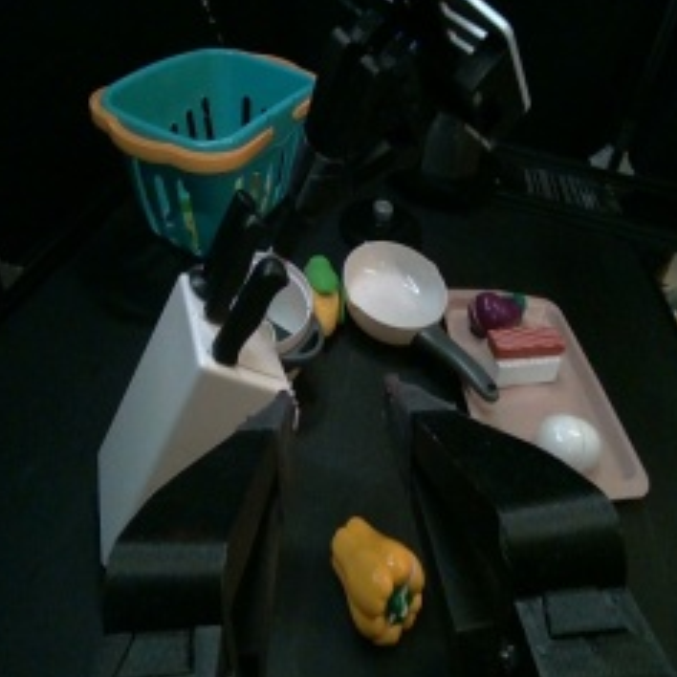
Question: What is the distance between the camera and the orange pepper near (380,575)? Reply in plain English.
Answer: The z-distance from the camera to the orange pepper near (380,575) is 27.4 cm.

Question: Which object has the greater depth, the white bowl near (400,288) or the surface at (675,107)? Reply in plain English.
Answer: In terms of distance to the camera, between the white bowl near (400,288) and the surface at (675,107) the larger belongs to the surface at (675,107).

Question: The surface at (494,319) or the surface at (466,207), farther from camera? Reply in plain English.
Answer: Between the surface at (494,319) and the surface at (466,207), the object deeper in the scene is the surface at (466,207).

